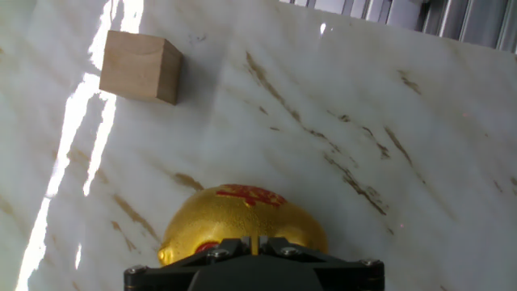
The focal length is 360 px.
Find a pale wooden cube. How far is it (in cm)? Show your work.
Location: (142, 57)
Edges: (103, 62), (179, 72)
Size in pixels = √((179 − 103)² + (72 − 62)²) = 77 px
Actual size ≈ 7.7 cm
Distance from the camera = focal length × actual size / size in pixels = 360 × 7.7 / 77 = 36.0 cm
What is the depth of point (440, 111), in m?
0.388
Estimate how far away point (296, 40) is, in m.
0.403
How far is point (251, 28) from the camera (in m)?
0.407
